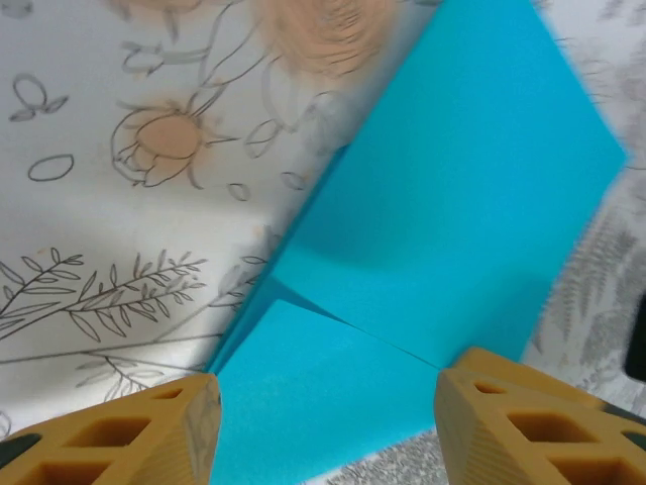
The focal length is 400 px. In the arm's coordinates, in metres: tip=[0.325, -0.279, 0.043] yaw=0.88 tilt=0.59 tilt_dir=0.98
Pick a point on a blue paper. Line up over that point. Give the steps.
Blue paper: at (317, 398)
Spot straight below the gripper: (272, 333)
Offset right in the picture ≈ 0.012 m
Offset up in the picture ≈ -0.027 m
Picture right, in the arm's axes = (cos(yaw), sin(yaw)) = (cos(0.88), sin(0.88)) = (0.637, 0.771)
Picture up, in the arm's axes = (-sin(yaw), cos(yaw)) = (-0.771, 0.637)
Move = offset right * picture right + offset up * picture up = 0.012 * (0.637, 0.771) + (-0.027) * (-0.771, 0.637) = (0.028, -0.008) m
Goal = tip + move = (0.325, -0.279) + (0.028, -0.008) = (0.353, -0.287) m
Length of the move = sqrt(0.028^2 + (-0.008)^2) = 0.029 m
Lined up before moving (within 0.02 m)? 0.029 >= 0.02, so no
